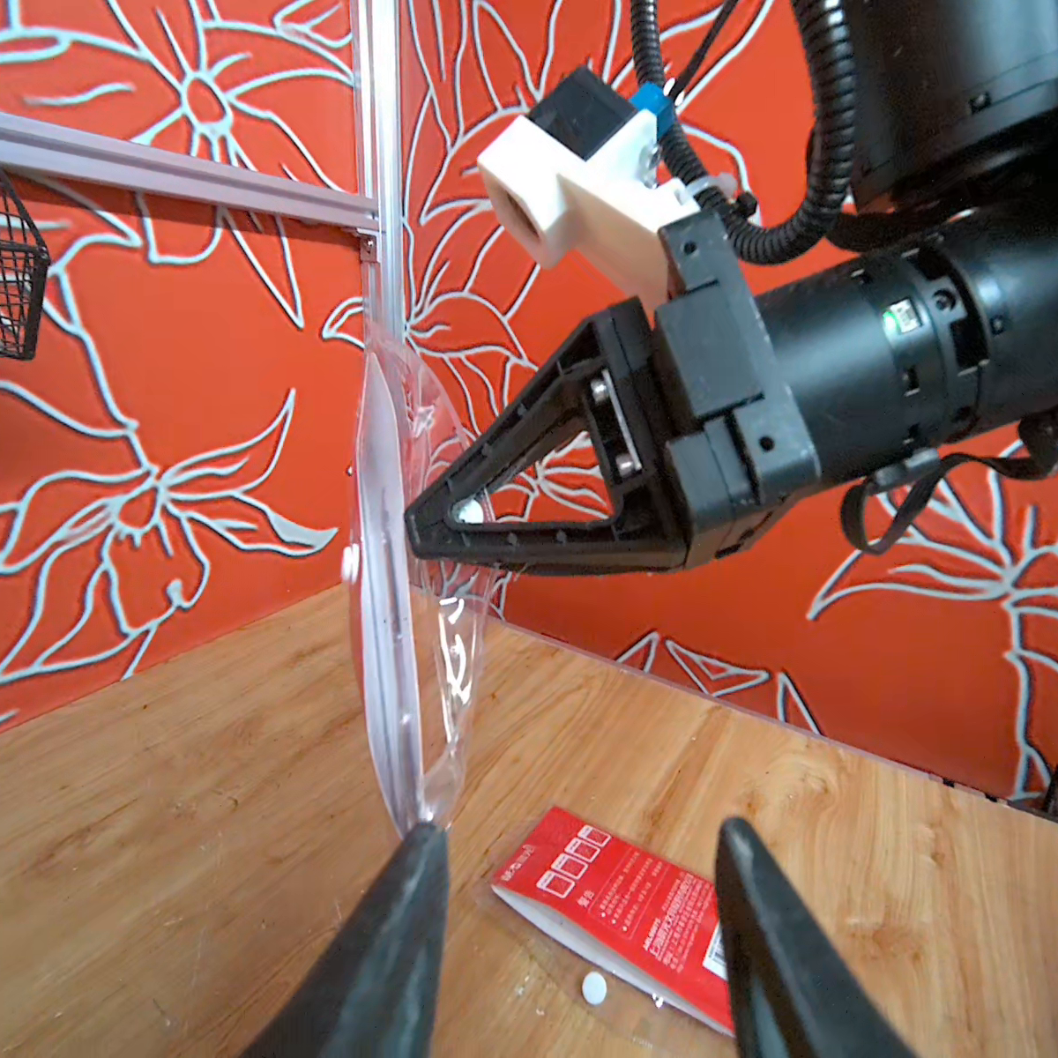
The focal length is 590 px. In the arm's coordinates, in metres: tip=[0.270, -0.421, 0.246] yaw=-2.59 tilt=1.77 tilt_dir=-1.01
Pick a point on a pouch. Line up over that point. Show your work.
Pouch: pixel (398, 595)
Spot straight below the gripper: below the picture
Error right in the picture ≈ -0.050 m
Error up in the picture ≈ 0.074 m
Picture right, in the arm's axes = (cos(yaw), sin(yaw)) = (cos(-2.59), sin(-2.59)) = (-0.852, -0.524)
Picture up, in the arm's axes = (-sin(yaw), cos(yaw)) = (0.524, -0.852)
Move = error right × picture right + error up × picture up = -0.050 × (-0.852, -0.524) + 0.074 × (0.524, -0.852) = (0.081, -0.037) m
New position = tip + move = (0.270, -0.421) + (0.081, -0.037) = (0.351, -0.458) m
Length of the move = √(0.081² + (-0.037)²) = 0.089 m
Lined up already (within 0.02 m)? 0.089 ≥ 0.02, so no
